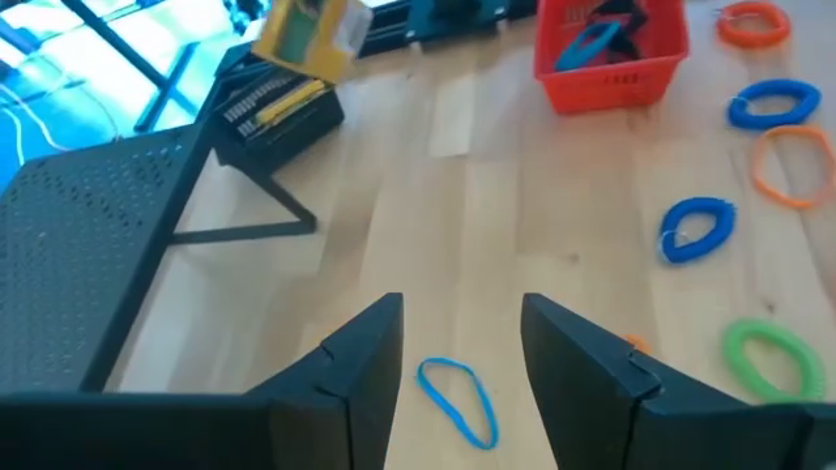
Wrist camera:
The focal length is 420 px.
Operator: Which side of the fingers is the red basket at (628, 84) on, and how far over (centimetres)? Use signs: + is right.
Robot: +15.8
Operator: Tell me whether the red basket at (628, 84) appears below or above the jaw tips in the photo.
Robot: above
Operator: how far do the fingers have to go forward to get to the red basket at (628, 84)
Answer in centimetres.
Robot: 27.0
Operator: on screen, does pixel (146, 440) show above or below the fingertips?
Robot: below
